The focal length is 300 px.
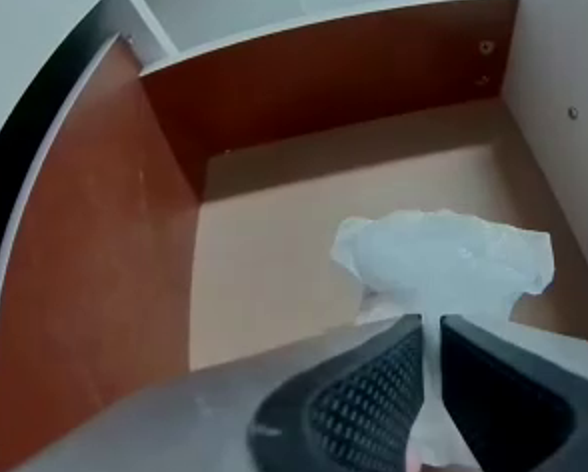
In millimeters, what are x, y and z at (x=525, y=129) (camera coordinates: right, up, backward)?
(169, 78, -171)

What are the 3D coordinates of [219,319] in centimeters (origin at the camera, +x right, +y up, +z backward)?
(-5.4, -5.8, -23.2)

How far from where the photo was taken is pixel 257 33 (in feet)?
0.60

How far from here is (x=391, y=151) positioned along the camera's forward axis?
22.2cm

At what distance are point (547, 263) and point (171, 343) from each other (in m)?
0.23

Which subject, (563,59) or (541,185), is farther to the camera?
(541,185)

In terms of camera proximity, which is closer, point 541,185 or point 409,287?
point 409,287

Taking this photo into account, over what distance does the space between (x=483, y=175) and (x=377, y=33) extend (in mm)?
127

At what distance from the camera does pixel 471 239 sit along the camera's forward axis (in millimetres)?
108

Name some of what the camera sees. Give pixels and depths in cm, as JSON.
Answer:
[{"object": "open desk drawer", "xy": [269, 231], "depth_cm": 24.1}]

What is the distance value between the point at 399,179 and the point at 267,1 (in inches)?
25.63

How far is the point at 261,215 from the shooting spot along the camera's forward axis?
249mm

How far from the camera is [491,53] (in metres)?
0.16

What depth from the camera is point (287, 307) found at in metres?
0.21

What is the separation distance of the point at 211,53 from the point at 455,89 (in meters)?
0.19

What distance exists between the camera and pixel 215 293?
0.791 feet

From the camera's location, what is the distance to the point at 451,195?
0.19 meters

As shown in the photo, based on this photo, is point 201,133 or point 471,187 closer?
point 471,187
